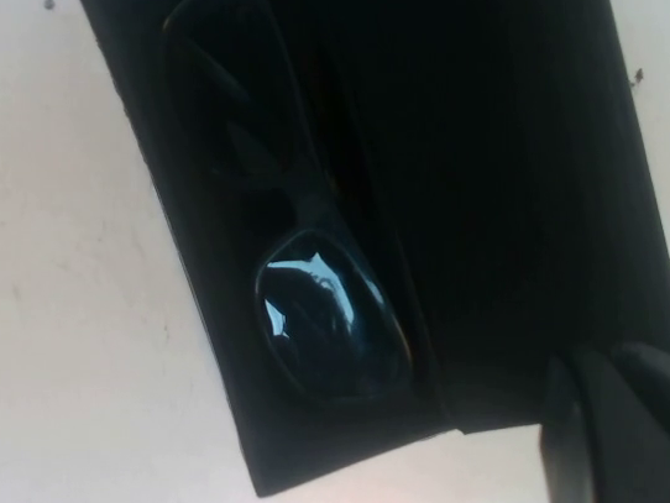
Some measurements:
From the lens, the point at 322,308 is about 23.4 cm away.
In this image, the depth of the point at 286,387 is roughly 23.6 cm.
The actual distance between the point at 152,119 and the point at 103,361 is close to 8.1 cm.
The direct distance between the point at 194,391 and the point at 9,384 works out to 5.9 cm.
